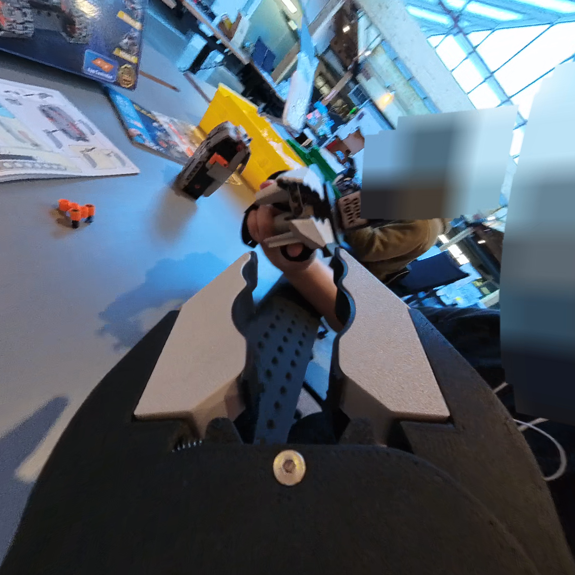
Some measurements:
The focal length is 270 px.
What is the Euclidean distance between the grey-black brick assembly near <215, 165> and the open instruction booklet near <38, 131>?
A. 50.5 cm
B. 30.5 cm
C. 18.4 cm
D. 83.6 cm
C. 18.4 cm
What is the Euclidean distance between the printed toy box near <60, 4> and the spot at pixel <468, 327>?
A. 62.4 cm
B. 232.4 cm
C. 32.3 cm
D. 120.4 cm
A. 62.4 cm
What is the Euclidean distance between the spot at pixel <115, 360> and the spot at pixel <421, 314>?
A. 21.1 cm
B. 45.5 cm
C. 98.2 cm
A. 21.1 cm
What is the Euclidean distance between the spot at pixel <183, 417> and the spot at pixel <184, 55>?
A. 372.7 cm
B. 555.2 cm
B. 555.2 cm
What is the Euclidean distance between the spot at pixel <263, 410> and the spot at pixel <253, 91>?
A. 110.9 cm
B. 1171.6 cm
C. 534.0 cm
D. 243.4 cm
C. 534.0 cm
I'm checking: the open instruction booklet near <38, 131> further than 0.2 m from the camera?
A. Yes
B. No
A. Yes
